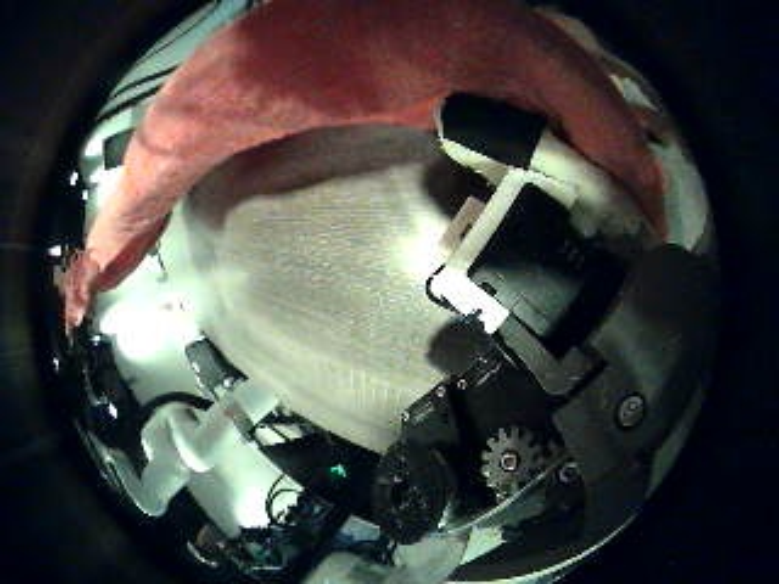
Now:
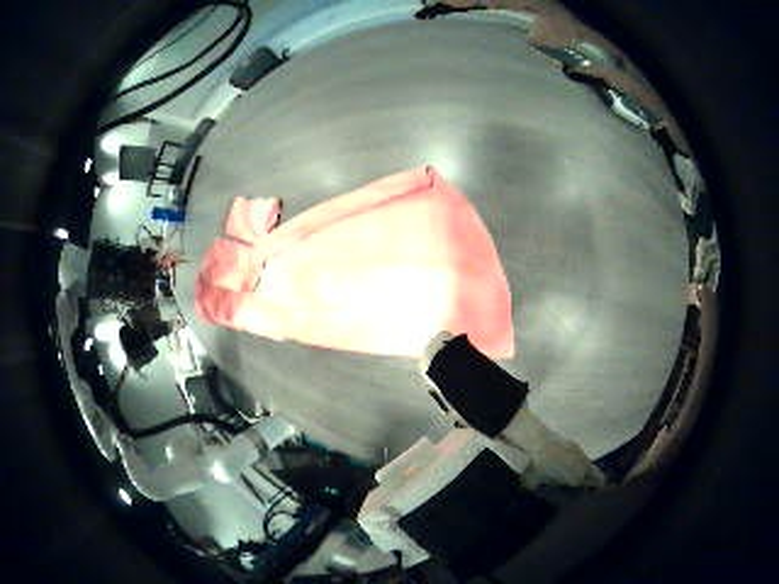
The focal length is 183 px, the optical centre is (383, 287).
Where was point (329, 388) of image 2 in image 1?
[303, 320]
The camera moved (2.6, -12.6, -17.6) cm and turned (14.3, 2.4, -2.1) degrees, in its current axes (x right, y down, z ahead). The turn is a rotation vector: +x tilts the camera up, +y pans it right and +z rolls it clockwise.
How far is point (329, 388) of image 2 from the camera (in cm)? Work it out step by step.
Same point in image 1: (303, 320)
Lens distortion: too large to triangulate
Estimated depth ≈ 30.0 cm
